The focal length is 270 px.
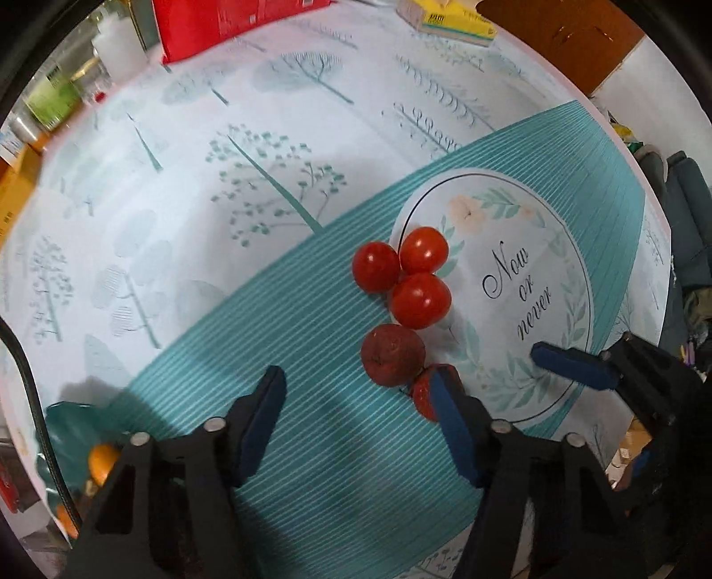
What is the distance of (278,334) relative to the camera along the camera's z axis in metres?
0.149

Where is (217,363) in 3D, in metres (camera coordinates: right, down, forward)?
(-0.079, 0.035, 0.141)

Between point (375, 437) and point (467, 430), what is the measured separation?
0.084 meters

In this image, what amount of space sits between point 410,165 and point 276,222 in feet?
0.347

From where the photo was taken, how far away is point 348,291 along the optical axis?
0.158 metres

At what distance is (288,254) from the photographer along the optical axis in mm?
158

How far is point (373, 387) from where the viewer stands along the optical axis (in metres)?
0.150

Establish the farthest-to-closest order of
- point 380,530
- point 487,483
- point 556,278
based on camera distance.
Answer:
point 556,278, point 380,530, point 487,483

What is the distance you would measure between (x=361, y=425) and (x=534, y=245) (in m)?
0.187

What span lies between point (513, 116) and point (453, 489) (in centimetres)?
36.2

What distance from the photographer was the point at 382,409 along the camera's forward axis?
148 mm

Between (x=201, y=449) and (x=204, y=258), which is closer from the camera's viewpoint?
(x=201, y=449)

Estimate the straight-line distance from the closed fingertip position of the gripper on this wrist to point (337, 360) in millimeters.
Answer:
22

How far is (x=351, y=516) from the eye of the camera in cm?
13.2

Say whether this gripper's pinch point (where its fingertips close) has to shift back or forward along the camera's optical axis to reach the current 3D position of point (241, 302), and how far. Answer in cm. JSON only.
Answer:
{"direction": "forward", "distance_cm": 1.9}

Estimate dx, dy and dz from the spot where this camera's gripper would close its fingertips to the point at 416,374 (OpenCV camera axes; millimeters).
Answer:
(32, 3, 5)

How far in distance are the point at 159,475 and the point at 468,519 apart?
0.195 m

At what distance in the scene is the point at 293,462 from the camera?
0.136 metres

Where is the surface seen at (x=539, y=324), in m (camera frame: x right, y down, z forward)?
(0.138, 0.016, 0.171)

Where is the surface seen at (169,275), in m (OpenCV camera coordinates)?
(-0.119, -0.017, 0.146)

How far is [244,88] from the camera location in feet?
0.598

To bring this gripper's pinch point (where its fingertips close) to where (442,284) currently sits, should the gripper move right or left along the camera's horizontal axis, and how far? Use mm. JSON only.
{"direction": "right", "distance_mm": 44}

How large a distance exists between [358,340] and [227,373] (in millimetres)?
78

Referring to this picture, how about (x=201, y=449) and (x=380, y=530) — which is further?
(x=380, y=530)

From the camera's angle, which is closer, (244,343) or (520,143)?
(244,343)

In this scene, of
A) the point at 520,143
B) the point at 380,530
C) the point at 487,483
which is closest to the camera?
the point at 487,483

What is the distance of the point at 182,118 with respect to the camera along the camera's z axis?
0.558ft
